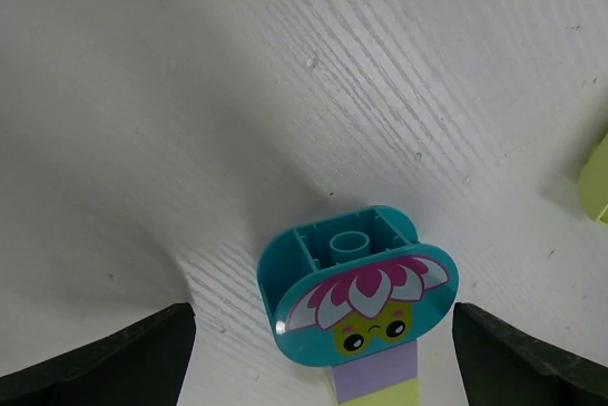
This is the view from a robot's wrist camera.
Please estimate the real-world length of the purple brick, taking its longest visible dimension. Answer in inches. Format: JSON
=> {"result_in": 1.2}
